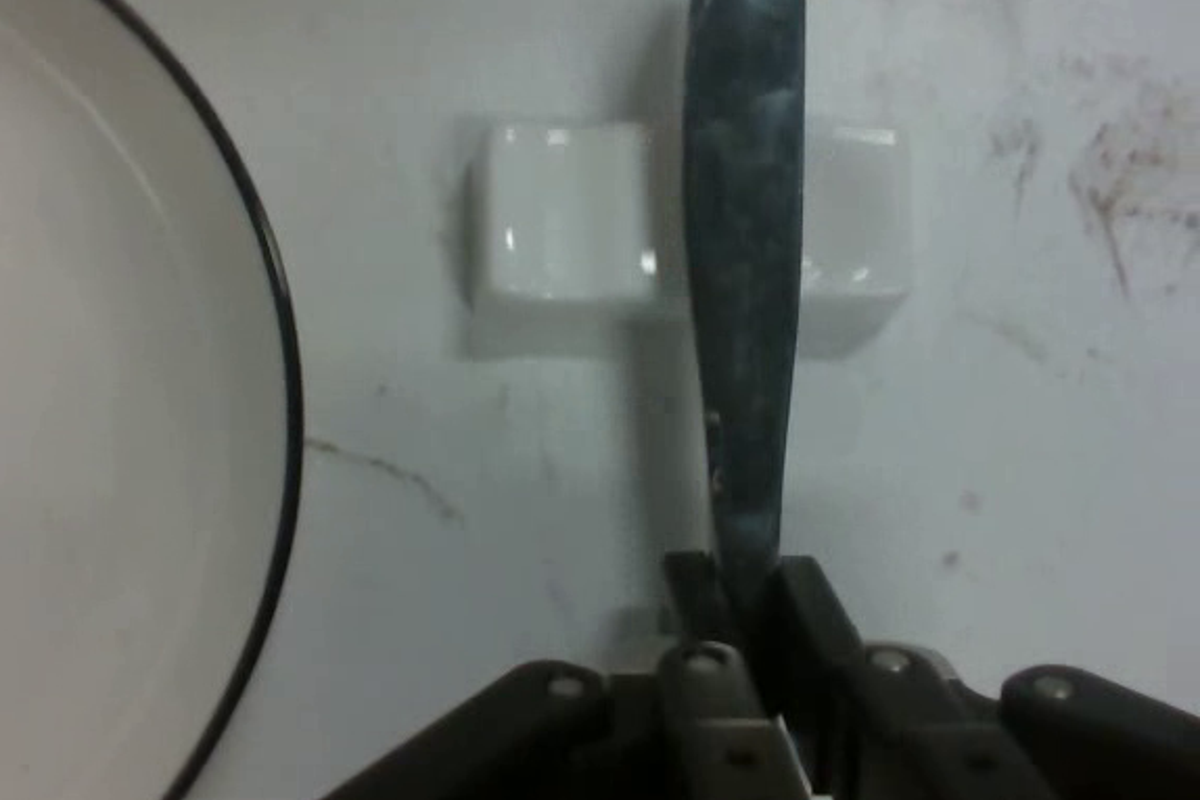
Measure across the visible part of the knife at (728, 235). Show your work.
Physical size ≈ 1.6 cm
Opposite edges: (687, 235), (802, 236)
Apparent size = √((802 − 687)² + (236 − 235)²) = 115 px
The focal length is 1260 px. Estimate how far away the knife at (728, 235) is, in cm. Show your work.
Distance from the camera = focal length × physical size / apparent size = 1260 × 1.6 / 115 = 17.5 cm
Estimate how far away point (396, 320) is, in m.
0.22
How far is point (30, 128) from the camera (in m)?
0.21
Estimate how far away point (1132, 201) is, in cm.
22.7
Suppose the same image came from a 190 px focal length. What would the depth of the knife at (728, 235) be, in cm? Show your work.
Distance from the camera = focal length × physical size / apparent size = 190 × 1.6 / 115 = 2.6 cm
